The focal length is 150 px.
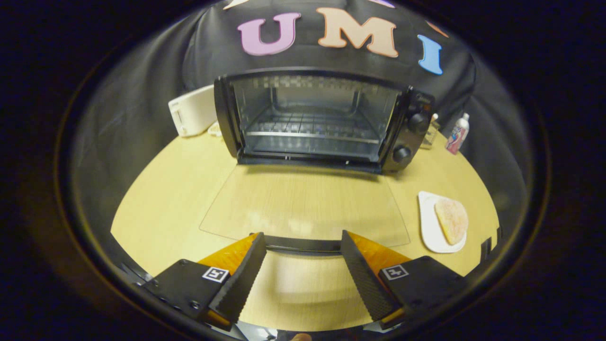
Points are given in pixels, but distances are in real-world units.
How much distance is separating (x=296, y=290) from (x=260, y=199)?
0.16 metres

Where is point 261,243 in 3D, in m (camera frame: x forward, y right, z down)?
(0.130, -0.043, 0.072)

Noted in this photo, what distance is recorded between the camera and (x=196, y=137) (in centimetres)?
38.5

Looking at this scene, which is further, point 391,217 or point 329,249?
point 391,217

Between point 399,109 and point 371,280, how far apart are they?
239mm

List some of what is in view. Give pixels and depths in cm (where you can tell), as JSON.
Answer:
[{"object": "food", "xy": [451, 219]}, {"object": "plate", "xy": [428, 227], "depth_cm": 19.4}, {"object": "oven", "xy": [312, 118]}]

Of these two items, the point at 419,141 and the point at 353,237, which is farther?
the point at 419,141

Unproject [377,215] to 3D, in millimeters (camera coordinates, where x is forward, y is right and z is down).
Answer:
(222, 113, 71)

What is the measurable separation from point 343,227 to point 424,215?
0.519ft

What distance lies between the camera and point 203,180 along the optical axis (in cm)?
25.6

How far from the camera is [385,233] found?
199 millimetres

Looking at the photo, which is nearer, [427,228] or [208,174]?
[427,228]

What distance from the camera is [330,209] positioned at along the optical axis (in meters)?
0.23

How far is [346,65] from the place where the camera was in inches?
18.58

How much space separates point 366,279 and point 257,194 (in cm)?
21.3

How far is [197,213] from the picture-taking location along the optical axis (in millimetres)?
205

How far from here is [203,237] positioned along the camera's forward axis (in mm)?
177

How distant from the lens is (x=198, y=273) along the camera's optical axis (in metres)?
0.05
